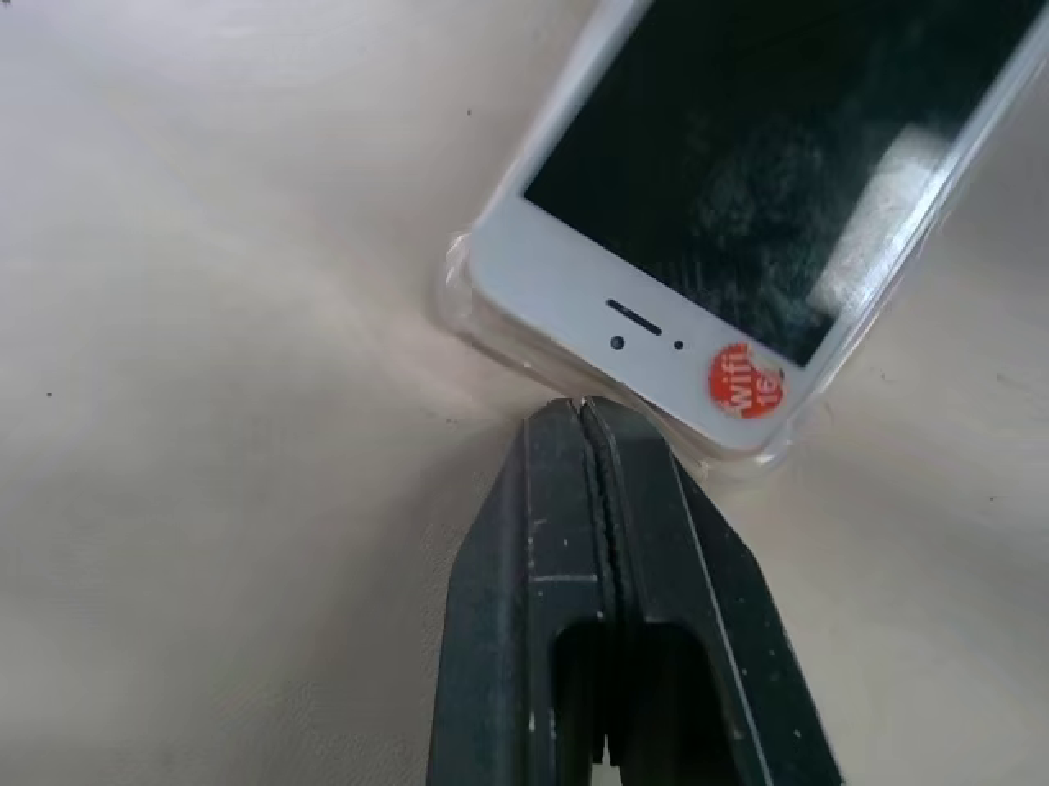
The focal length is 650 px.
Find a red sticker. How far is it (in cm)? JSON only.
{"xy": [744, 383], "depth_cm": 9.8}
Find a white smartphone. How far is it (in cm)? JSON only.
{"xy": [730, 176], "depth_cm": 10.2}
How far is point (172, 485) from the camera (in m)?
0.10
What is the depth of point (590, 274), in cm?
10.1
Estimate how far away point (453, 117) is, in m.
0.12
